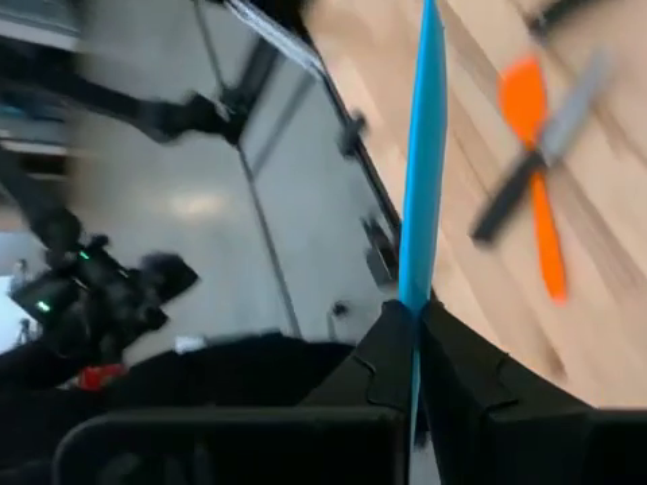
(1) What's the camera depth reading for the surface at x=452, y=259?
(A) 441 mm
(B) 285 mm
(C) 184 mm
Solution: A
(2) Could you tell me how far apart the surface at x=539, y=189 and the surface at x=410, y=41 really are?
(A) 237 mm
(B) 511 mm
Solution: A
(3) In this picture, how far from the camera is the surface at x=448, y=200?
(A) 443 mm
(B) 865 mm
Solution: A
(4) Which is more close to camera, the surface at x=410, y=41 or the surface at x=237, y=134?
(A) the surface at x=237, y=134
(B) the surface at x=410, y=41
Solution: B
